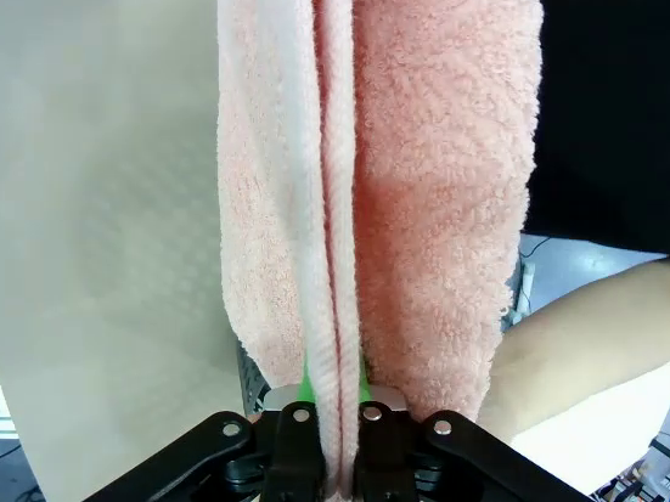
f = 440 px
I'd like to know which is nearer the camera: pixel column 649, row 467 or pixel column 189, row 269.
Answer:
Pixel column 189, row 269
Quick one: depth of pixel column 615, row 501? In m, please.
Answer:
2.743 m
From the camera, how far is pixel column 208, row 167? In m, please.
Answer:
0.473 m
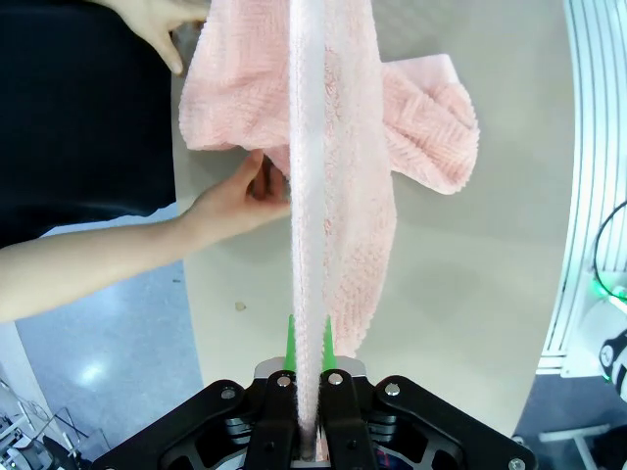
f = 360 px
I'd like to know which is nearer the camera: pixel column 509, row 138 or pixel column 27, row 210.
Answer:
Pixel column 27, row 210
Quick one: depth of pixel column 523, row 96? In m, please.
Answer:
0.386 m
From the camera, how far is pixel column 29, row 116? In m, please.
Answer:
0.284 m
